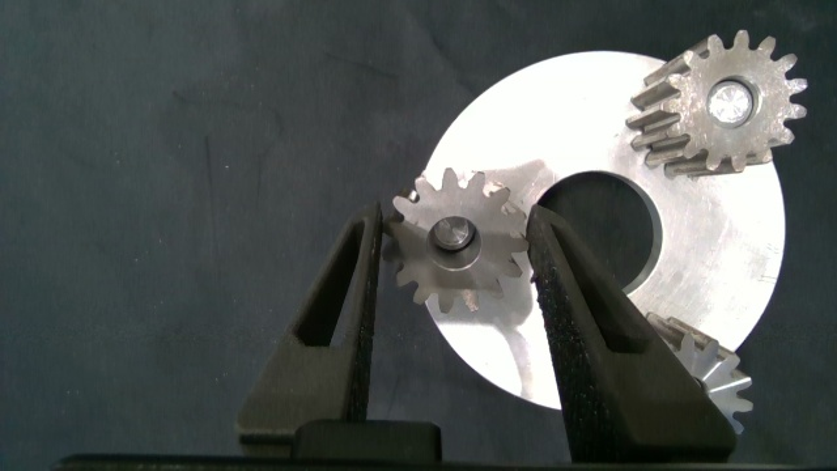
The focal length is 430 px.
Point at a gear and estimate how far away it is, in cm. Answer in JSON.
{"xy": [713, 100], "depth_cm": 13.1}
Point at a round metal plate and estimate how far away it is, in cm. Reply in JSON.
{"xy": [539, 132], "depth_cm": 16.0}
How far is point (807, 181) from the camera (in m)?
0.162
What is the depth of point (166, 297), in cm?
18.4
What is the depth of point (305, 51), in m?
0.172
